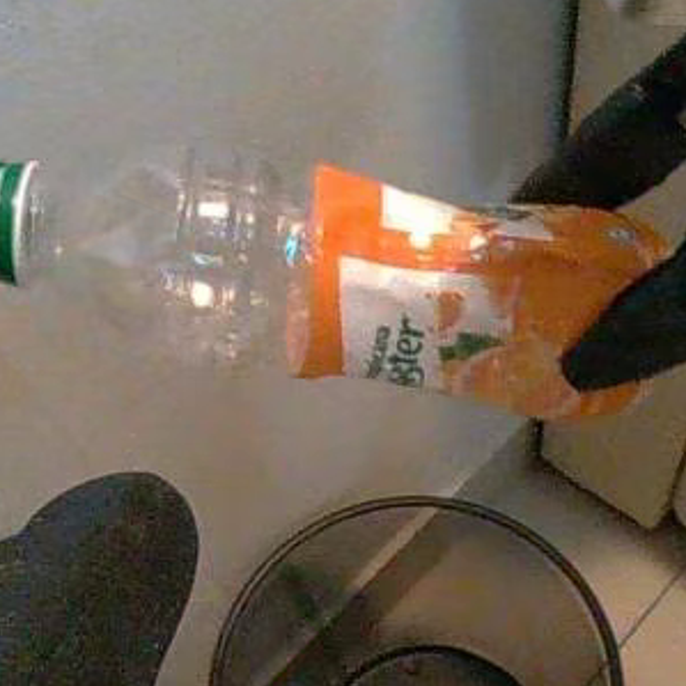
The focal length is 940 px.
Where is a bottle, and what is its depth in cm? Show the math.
Position in the image: (343, 274)
Endpoints: (270, 363), (299, 186)
Size in pixels = sqrt((299 - 270)**2 + (363 - 186)**2) = 179 px
Physical size ~ 4.4 cm
Distance = focal length * physical size / size in pixels = 940 * 4.4 / 179 = 23.1 cm
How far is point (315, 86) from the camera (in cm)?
42.1
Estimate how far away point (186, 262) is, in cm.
21.9
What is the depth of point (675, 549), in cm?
84.8
